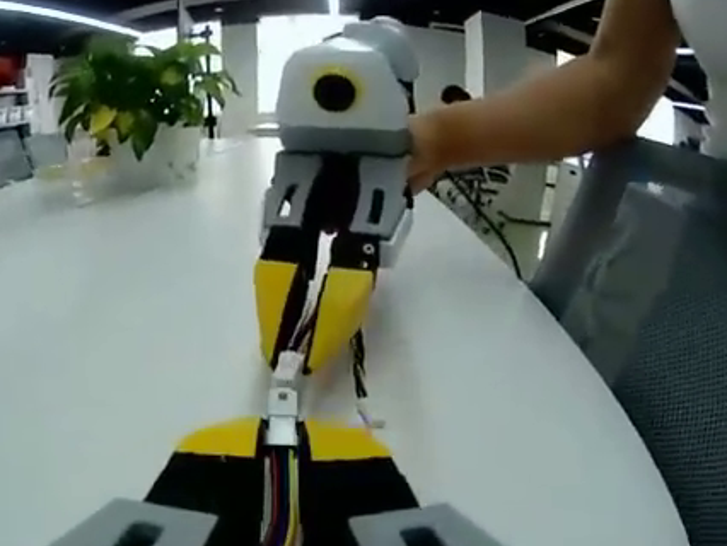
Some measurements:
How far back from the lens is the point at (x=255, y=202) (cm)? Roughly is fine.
Approx. 52 centimeters
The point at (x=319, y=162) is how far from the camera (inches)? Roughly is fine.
Approx. 8 inches
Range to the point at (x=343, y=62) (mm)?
Approx. 165 millimeters
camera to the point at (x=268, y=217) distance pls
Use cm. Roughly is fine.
Approx. 18 centimeters
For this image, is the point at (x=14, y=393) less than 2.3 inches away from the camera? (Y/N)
N
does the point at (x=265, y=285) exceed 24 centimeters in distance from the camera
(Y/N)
N
